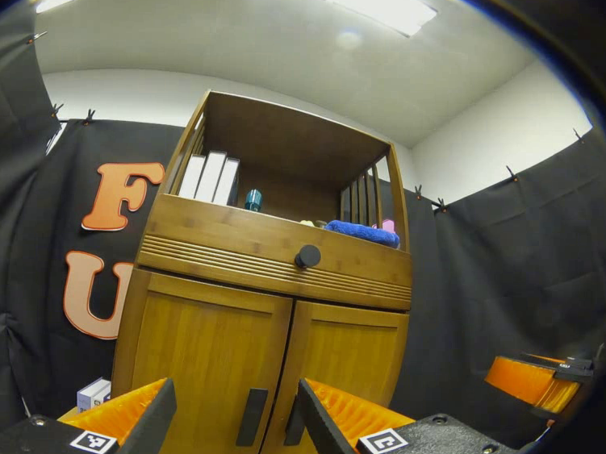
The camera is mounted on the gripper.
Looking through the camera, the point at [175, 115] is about 1.74 metres away.
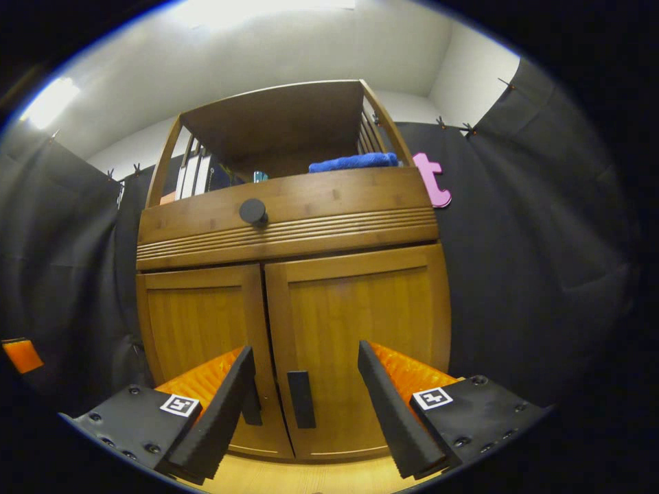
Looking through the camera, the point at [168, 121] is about 1.44 metres away.
